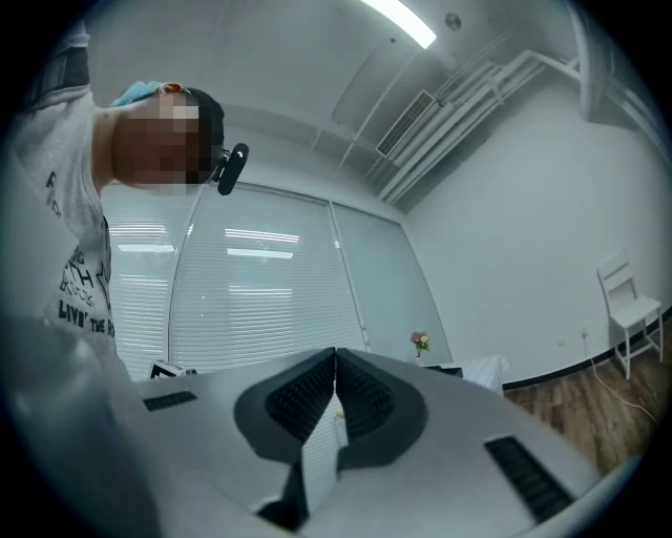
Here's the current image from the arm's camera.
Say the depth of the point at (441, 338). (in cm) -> 143.4 cm.
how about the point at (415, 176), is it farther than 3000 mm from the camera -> No.
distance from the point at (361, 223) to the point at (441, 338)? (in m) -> 1.491 m.
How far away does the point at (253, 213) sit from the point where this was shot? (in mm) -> 1030 mm.
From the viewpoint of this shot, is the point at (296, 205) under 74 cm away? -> No.
